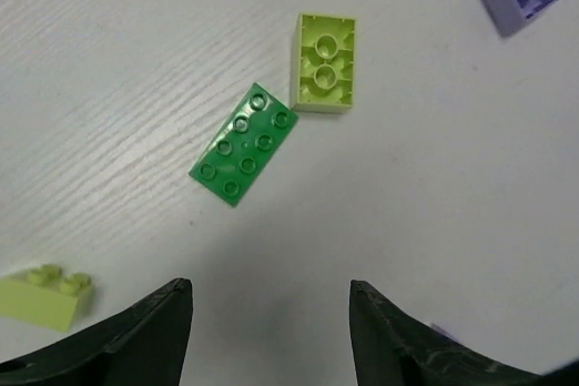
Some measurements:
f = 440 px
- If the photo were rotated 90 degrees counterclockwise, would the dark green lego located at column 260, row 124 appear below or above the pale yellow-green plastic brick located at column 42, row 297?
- above
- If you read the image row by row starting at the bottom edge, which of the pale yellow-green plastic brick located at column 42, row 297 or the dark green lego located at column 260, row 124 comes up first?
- the pale yellow-green plastic brick
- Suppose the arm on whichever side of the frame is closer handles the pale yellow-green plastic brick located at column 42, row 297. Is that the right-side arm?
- no
